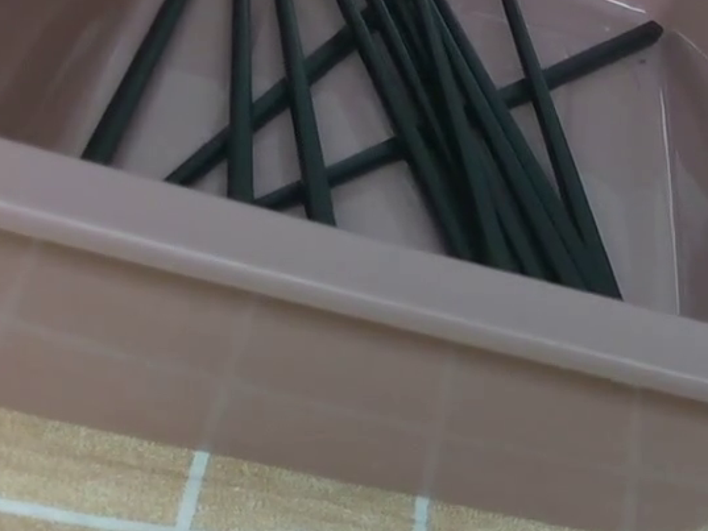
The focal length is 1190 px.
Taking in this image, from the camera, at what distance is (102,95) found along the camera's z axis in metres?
0.344

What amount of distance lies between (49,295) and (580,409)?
9.5 centimetres

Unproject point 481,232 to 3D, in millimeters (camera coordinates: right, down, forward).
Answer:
(34, -9, 324)

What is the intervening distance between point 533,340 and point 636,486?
0.240 feet

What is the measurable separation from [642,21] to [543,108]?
0.305 ft

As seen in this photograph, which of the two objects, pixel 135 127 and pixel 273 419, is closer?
pixel 273 419

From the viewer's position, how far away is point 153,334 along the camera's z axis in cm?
22.0

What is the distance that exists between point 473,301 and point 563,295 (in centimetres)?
1.5

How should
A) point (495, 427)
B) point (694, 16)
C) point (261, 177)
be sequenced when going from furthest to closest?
point (694, 16), point (261, 177), point (495, 427)

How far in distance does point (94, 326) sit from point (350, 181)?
13.4 centimetres

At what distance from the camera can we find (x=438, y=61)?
0.373 m

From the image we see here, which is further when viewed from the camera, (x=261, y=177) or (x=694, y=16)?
(x=694, y=16)

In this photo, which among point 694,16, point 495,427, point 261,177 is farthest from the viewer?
point 694,16

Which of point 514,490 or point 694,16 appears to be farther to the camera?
point 694,16

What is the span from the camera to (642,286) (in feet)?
1.116

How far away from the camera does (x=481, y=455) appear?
9.50 inches

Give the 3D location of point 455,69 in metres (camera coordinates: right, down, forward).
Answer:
(0.032, -0.061, 0.378)

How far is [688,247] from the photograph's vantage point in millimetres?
351

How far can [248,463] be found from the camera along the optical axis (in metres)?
0.265

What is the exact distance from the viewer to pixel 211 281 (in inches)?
7.20

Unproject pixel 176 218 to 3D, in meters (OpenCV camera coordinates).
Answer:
(-0.026, -0.007, 0.184)

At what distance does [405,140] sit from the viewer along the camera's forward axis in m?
0.351
